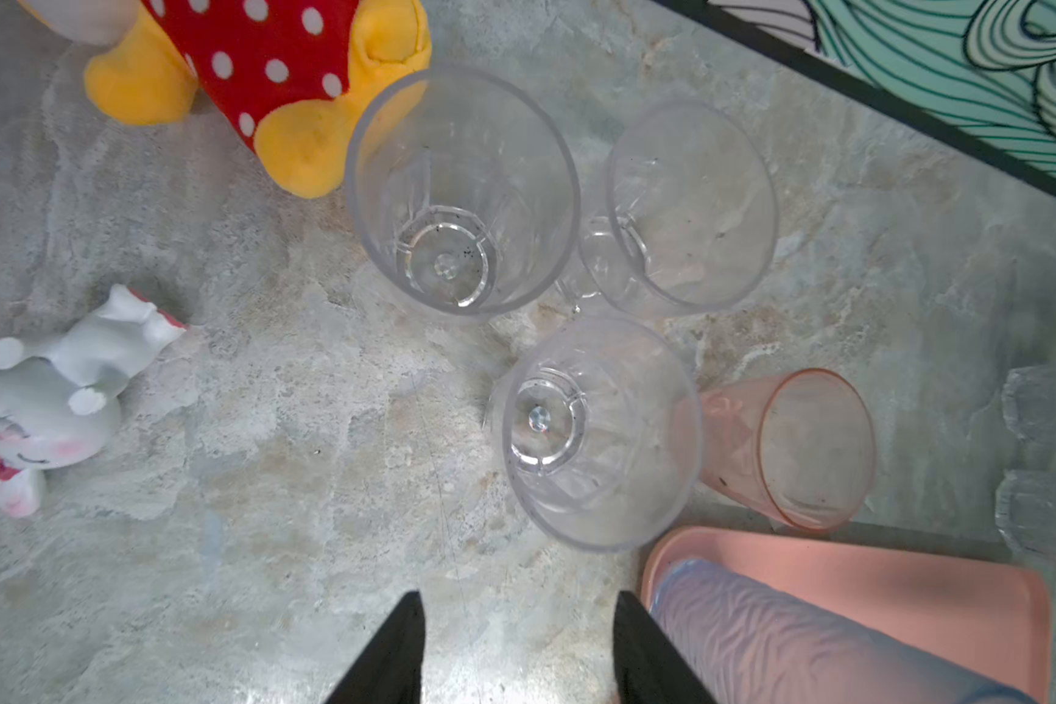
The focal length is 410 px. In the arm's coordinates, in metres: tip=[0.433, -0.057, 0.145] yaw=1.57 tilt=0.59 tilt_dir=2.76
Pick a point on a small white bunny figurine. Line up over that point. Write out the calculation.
Small white bunny figurine: pixel (45, 412)
Going straight down, the gripper lands at: (452, 493)
Offset right in the picture: about -0.158 m
Offset up in the picture: about 0.042 m
Picture right, in the arm's axes = (cos(yaw), sin(yaw)) = (cos(1.57), sin(1.57)) = (0.001, 1.000)
Picture up, in the arm's axes = (-sin(yaw), cos(yaw)) = (-1.000, 0.001)
Move = offset right * picture right + offset up * picture up = -0.158 * (0.001, 1.000) + 0.042 * (-1.000, 0.001) = (-0.042, -0.158) m
New position = tip + move = (0.433, -0.057) + (-0.042, -0.158) = (0.391, -0.215) m
Length of the move = sqrt((-0.042)^2 + (-0.158)^2) = 0.163 m
Lined up before moving (within 0.02 m)? 0.163 >= 0.02, so no
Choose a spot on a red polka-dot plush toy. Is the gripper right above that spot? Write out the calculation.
Red polka-dot plush toy: pixel (293, 64)
Going straight down, the gripper lands at: (452, 493)
Offset right in the picture: about -0.072 m
Offset up in the picture: about 0.172 m
Picture right, in the arm's axes = (cos(yaw), sin(yaw)) = (cos(1.57), sin(1.57)) = (0.001, 1.000)
Picture up, in the arm's axes = (-sin(yaw), cos(yaw)) = (-1.000, 0.001)
Move = offset right * picture right + offset up * picture up = -0.072 * (0.001, 1.000) + 0.172 * (-1.000, 0.001) = (-0.172, -0.072) m
New position = tip + move = (0.433, -0.057) + (-0.172, -0.072) = (0.261, -0.129) m
Length of the move = sqrt((-0.172)^2 + (-0.072)^2) = 0.186 m
Lined up (within 0.02 m)? 0.186 >= 0.02, so no
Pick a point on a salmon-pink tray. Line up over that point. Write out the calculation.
Salmon-pink tray: pixel (967, 610)
Going straight down, the gripper lands at: (452, 493)
Offset right in the picture: about 0.408 m
Offset up in the picture: about -0.106 m
Picture right, in the arm's axes = (cos(yaw), sin(yaw)) = (cos(1.57), sin(1.57)) = (0.001, 1.000)
Picture up, in the arm's axes = (-sin(yaw), cos(yaw)) = (-1.000, 0.001)
Move = offset right * picture right + offset up * picture up = 0.408 * (0.001, 1.000) + (-0.106) * (-1.000, 0.001) = (0.106, 0.408) m
New position = tip + move = (0.433, -0.057) + (0.106, 0.408) = (0.539, 0.351) m
Length of the move = sqrt(0.106^2 + 0.408^2) = 0.422 m
Lined up before moving (within 0.02 m)? 0.422 >= 0.02, so no
